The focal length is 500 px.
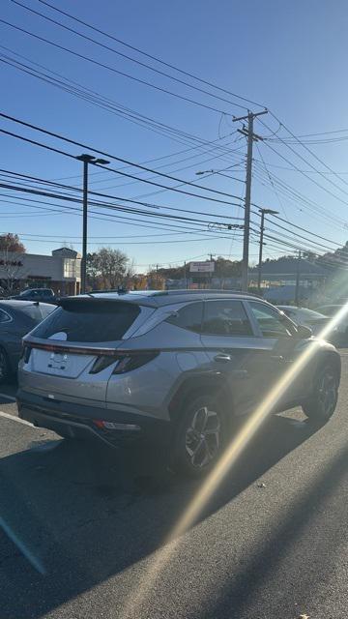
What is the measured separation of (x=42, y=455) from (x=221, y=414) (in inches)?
76.0

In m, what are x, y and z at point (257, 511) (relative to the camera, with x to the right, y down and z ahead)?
(0.66, 1.59, 3.97)

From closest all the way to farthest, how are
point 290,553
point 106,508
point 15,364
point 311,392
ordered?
point 290,553
point 106,508
point 311,392
point 15,364

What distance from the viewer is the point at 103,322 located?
4527mm

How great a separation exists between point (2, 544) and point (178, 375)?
1840mm

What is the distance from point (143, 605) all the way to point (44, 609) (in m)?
0.53

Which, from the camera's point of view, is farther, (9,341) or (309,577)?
(9,341)

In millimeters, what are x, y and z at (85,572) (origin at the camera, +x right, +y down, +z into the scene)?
(-540, 1602, 3078)

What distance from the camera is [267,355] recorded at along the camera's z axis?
556 cm

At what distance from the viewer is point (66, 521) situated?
3.75 meters

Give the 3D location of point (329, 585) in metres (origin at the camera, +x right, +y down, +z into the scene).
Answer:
(0.92, 1.63, 2.98)

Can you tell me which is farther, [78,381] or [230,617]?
[78,381]

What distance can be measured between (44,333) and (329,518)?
2.96 meters

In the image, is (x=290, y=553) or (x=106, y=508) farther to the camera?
(x=106, y=508)

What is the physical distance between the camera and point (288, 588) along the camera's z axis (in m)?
2.93

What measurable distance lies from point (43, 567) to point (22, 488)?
1309 millimetres

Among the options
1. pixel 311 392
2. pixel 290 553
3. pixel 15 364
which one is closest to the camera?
pixel 290 553

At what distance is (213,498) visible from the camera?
4215 millimetres

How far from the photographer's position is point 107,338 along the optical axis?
434 cm

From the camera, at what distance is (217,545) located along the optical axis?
3438 mm

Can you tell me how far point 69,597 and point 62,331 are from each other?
2.39 meters

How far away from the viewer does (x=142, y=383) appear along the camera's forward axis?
416cm

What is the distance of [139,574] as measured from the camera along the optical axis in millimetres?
3070
